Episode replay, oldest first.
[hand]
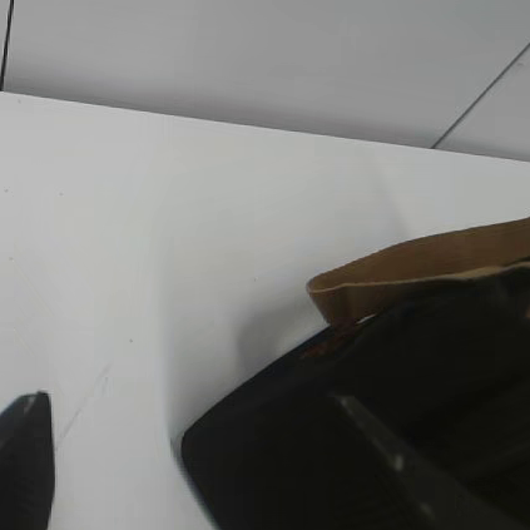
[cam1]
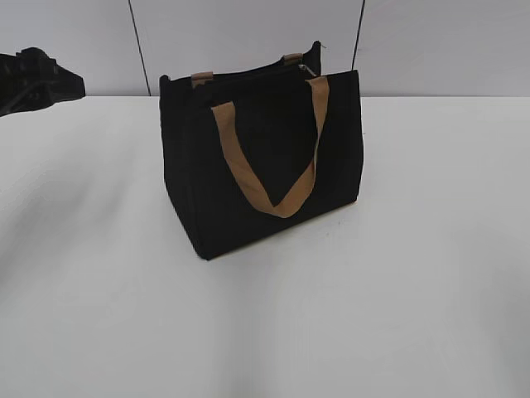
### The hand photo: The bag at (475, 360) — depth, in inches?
6.8 in.

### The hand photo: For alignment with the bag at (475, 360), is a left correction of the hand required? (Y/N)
N.

